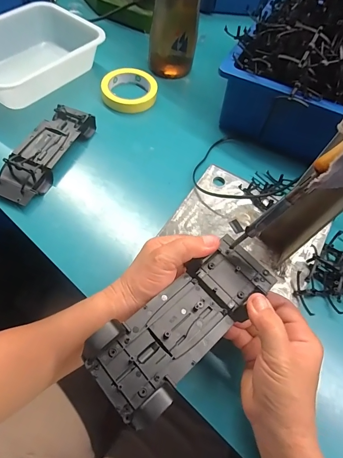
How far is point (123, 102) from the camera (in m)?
0.543
